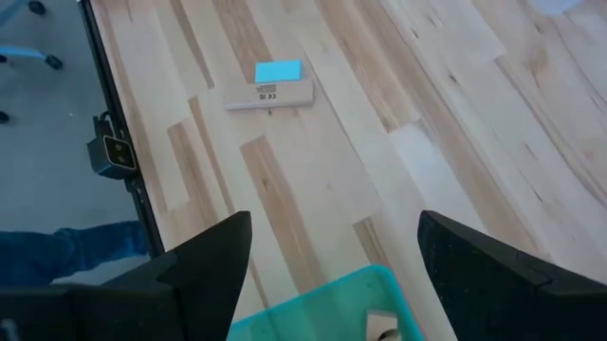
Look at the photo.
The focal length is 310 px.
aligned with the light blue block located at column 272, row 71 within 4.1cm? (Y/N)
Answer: N.
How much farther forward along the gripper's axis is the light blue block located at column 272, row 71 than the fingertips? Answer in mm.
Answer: 336mm.
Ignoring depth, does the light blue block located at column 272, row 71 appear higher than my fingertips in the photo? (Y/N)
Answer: Y.
